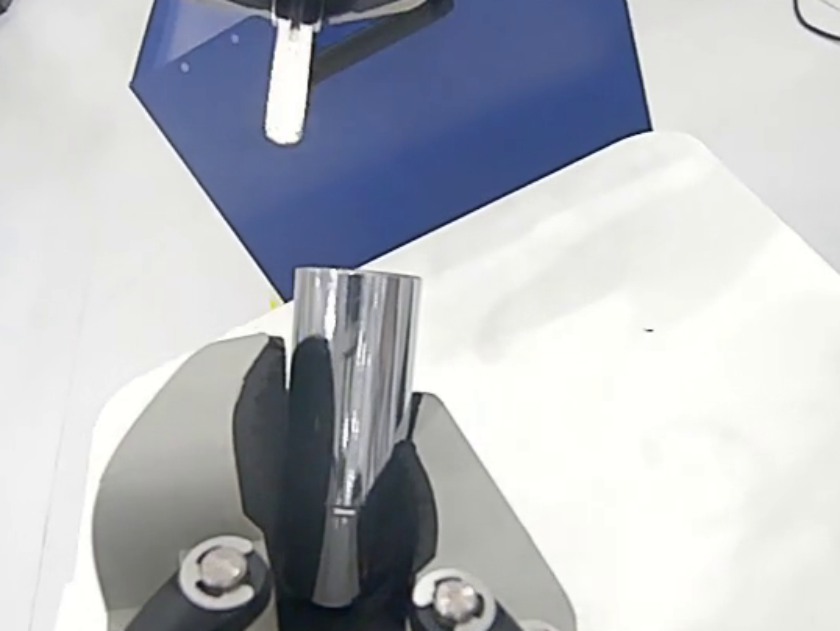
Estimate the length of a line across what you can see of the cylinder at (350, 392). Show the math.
Real size ≈ 5.0 cm
Endpoints: (337, 607), (358, 270)
Apparent size = √((358 − 337)² + (607 − 270)²) = 338 px
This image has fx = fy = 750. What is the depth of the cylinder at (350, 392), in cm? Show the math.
Depth = focal length × real size / apparent size = 750 × 5.0 / 338 = 11.1 cm
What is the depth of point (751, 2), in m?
1.725
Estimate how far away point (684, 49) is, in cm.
172.7
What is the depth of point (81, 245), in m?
2.503
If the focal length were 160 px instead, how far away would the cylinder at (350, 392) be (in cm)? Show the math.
Depth = focal length × real size / apparent size = 160 × 5.0 / 338 = 2.4 cm
